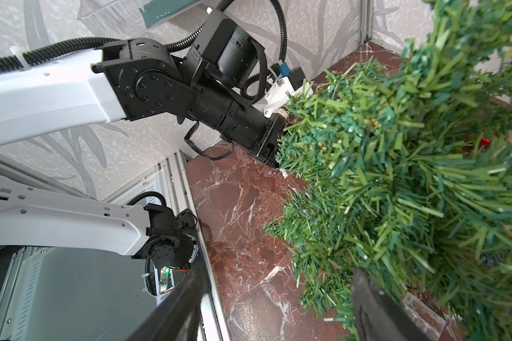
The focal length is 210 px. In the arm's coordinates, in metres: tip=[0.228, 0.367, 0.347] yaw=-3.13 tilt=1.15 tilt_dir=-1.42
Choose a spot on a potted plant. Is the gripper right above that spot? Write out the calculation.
Potted plant: at (393, 225)
Spot straight below the gripper: (323, 308)
Error right in the picture ~ 0.060 m
Error up in the picture ~ 0.027 m
Picture right, in the arm's axes = (cos(yaw), sin(yaw)) = (cos(-3.13), sin(-3.13)) = (-1.000, -0.012)
Picture up, in the arm's axes = (-sin(yaw), cos(yaw)) = (0.012, -1.000)
Move = error right * picture right + error up * picture up = 0.060 * (-1.000, -0.012) + 0.027 * (0.012, -1.000) = (-0.060, -0.028) m
New position = tip + move = (0.228, 0.367) + (-0.060, -0.028) = (0.168, 0.339) m
Length of the move = sqrt((-0.060)**2 + (-0.028)**2) = 0.066 m
Lined up (within 0.02 m)? 0.066 >= 0.02, so no
